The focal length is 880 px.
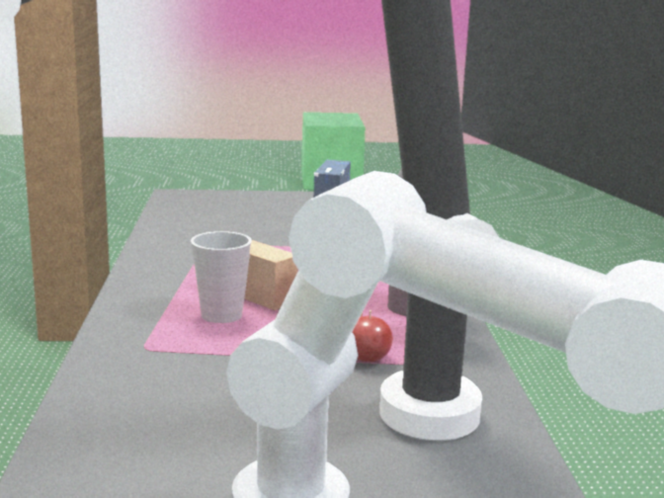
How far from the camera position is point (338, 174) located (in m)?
1.29

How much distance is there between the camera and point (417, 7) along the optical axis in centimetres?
79.5

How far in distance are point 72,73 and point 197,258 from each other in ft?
4.63

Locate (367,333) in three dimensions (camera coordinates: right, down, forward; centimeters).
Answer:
(4.3, 10.3, 107.9)

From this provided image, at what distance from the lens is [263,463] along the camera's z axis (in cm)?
75.9

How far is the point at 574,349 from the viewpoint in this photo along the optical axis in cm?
58.4

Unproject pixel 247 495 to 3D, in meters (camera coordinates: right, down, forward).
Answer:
(-0.073, 0.213, 0.765)

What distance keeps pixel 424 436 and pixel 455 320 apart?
12.6 cm

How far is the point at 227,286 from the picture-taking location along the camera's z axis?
1187mm

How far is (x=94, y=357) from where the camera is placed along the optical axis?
1096mm

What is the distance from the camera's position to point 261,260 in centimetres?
125.3

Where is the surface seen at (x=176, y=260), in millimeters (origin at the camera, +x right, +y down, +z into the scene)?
(-257, 19, 1455)

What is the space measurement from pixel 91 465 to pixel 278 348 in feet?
0.94

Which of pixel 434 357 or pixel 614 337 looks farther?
pixel 434 357

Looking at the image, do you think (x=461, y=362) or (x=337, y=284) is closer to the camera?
(x=337, y=284)

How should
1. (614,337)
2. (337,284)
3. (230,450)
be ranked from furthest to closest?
(230,450)
(337,284)
(614,337)

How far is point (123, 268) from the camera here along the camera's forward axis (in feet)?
4.62

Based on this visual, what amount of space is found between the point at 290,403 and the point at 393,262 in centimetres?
15.2

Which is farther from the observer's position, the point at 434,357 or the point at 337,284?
the point at 434,357

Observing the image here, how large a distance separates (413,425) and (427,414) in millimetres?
20

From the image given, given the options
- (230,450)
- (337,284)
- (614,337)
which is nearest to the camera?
(614,337)

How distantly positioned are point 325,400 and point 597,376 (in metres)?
0.25

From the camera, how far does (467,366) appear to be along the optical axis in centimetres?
110.9
